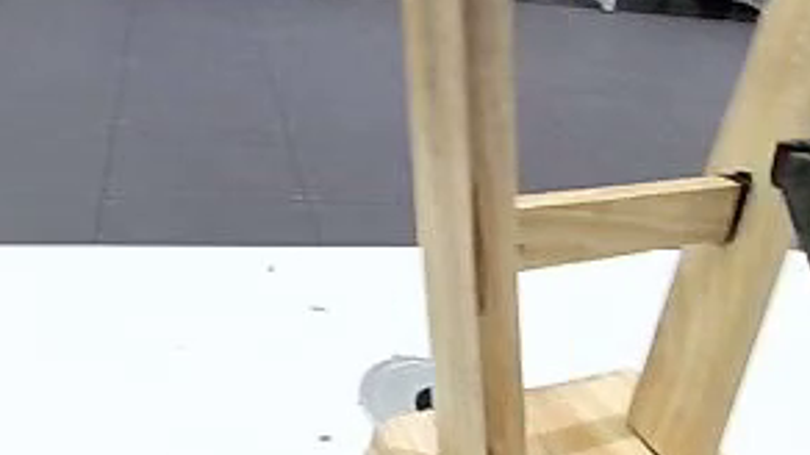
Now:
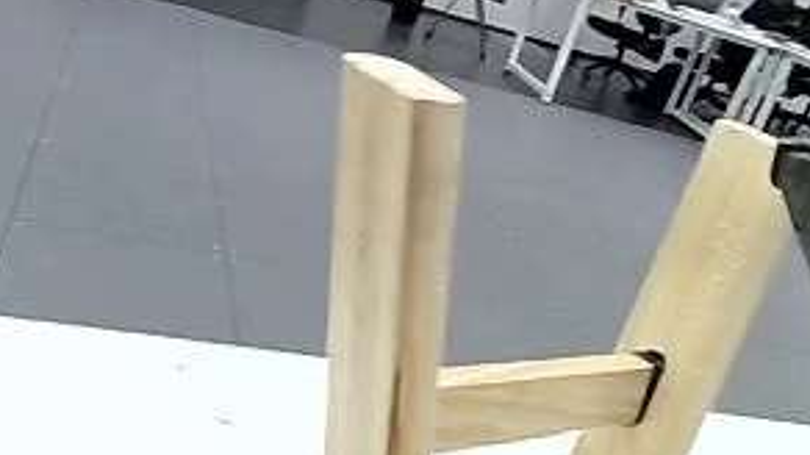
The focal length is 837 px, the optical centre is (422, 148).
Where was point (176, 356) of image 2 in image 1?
[270, 252]
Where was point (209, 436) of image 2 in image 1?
[311, 315]
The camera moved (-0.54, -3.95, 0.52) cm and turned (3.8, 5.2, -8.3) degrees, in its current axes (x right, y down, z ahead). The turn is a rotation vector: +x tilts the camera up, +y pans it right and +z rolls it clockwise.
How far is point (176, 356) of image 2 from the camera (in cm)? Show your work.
In image 1: (270, 252)
Lens distortion: small
With the camera's turn undone = (270, 252) rotated by (-3.8, -5.2, 8.3) degrees = (170, 282)
Disparity in y = 282 - 356 = -74 px
Pixels from centre = 282 - 148 = 134 px
Depth = (focal length · move down - pixels from centre · move ahead) / disparity = (837 · (-3.95) - 134 · 0.52) / (-74) = (-3306.15 - 69.68) / (-74) = -3375.83 / (-74) = 45.6 cm
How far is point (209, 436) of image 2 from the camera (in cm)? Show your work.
In image 1: (311, 315)
Lens distortion: small
With the camera's turn undone = (311, 315) rotated by (-3.8, -5.2, 8.3) degrees = (202, 353)
Disparity in y = 353 - 436 = -83 px
Pixels from centre = 353 - 148 = 205 px
Depth = (focal length · move down - pixels from centre · move ahead) / disparity = (837 · (-3.95) - 205 · 0.52) / (-83) = (-3306.15 - 106.6) / (-83) = -3412.75 / (-83) = 41.1 cm
